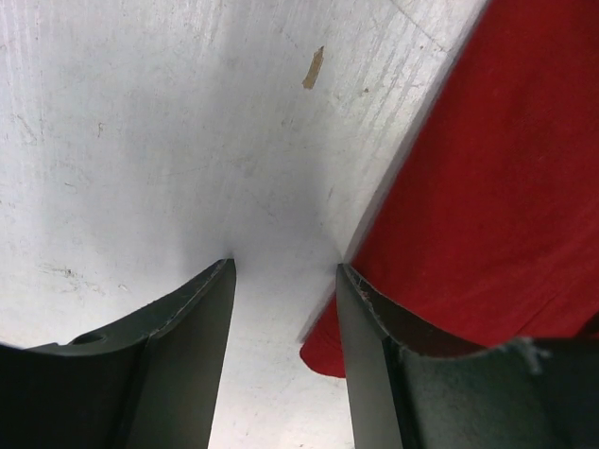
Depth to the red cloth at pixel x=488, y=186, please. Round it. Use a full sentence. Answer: The estimated depth of the red cloth at pixel x=488, y=186 from the camera is 13 centimeters.
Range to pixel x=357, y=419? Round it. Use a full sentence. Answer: From the lens, pixel x=357, y=419 is about 10 centimeters away.
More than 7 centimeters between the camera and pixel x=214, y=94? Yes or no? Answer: yes
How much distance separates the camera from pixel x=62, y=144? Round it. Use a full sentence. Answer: The camera is separated from pixel x=62, y=144 by 12 centimeters.
